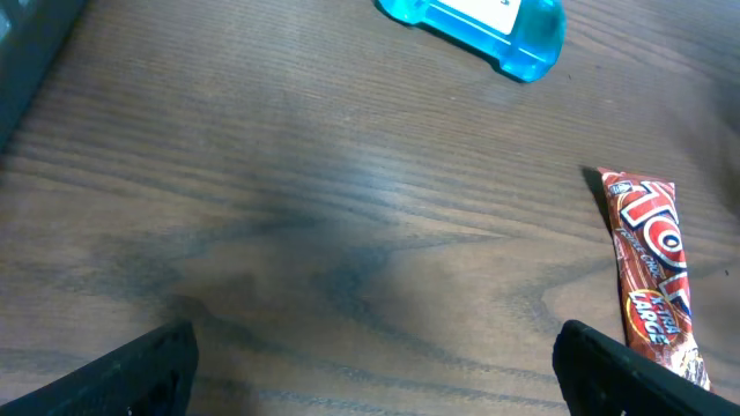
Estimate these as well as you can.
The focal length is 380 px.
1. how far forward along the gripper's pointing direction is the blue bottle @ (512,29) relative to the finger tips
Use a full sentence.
The approach depth from the fingertips to the blue bottle @ (512,29) is about 20.7 centimetres.
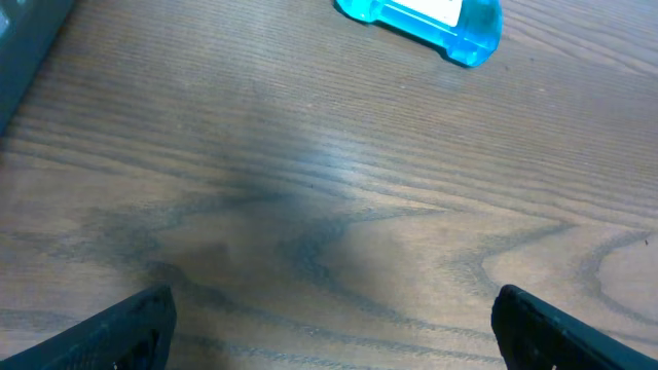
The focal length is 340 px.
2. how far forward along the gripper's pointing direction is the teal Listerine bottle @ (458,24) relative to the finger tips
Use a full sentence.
The approach depth from the fingertips to the teal Listerine bottle @ (458,24) is about 20.8 centimetres.
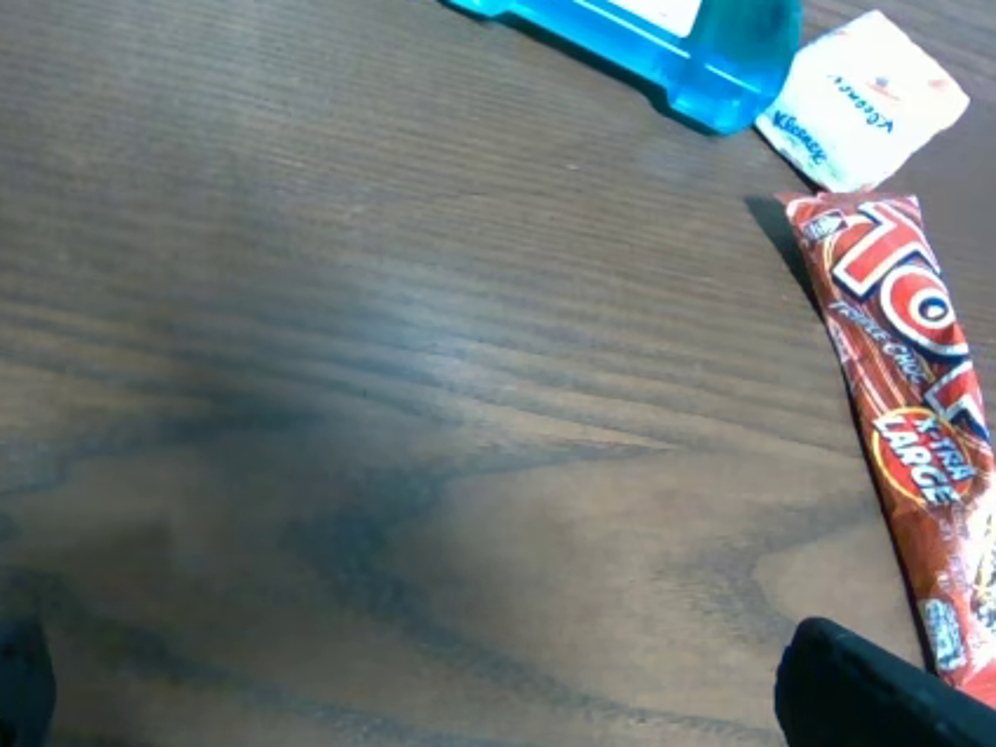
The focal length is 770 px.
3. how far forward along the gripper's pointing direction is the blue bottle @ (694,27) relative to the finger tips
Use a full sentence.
The approach depth from the fingertips to the blue bottle @ (694,27) is about 20.7 centimetres.
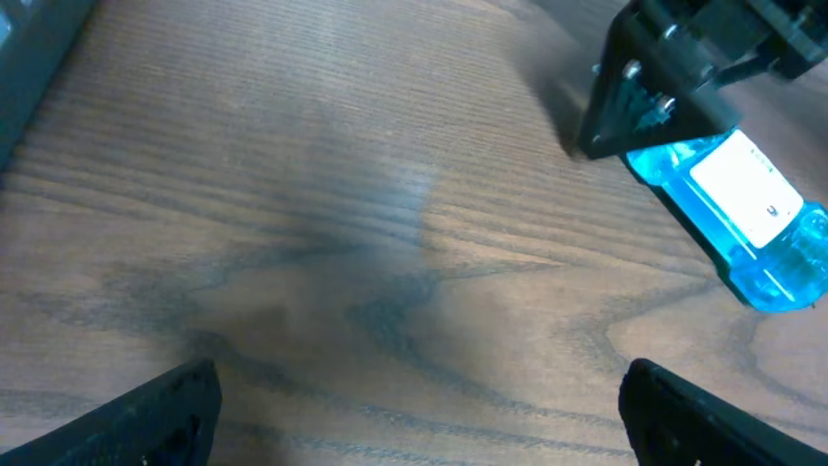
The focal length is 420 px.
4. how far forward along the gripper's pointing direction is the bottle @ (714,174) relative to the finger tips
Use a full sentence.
The approach depth from the fingertips to the bottle @ (714,174) is about 15.4 centimetres.
